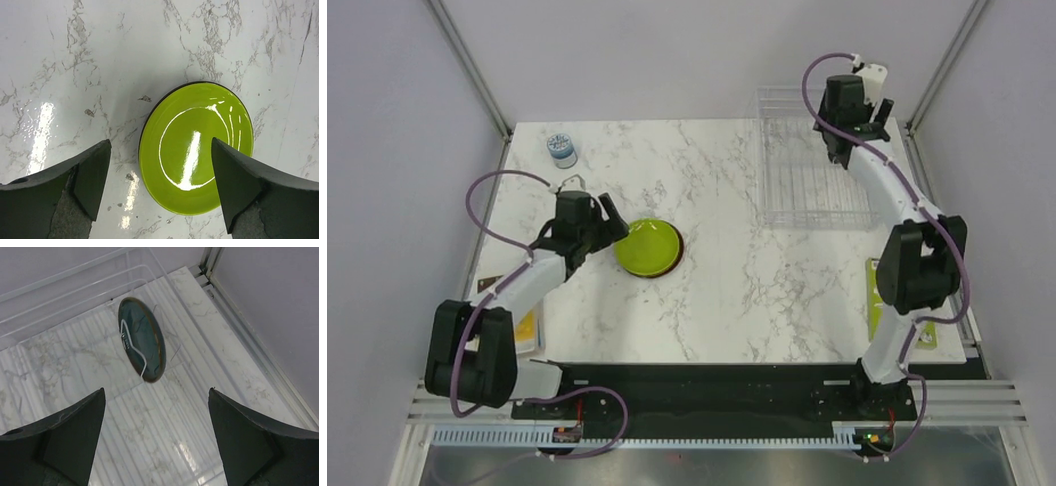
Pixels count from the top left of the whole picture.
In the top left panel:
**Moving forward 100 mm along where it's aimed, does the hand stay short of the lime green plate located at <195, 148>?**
No.

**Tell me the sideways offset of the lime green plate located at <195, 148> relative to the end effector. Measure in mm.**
right: 43

